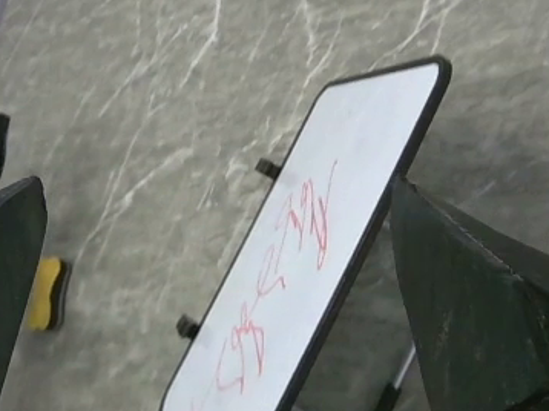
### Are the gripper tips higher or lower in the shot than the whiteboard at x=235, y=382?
Higher

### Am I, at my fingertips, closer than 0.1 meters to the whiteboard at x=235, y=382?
No

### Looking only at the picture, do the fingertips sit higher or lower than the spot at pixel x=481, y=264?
Higher

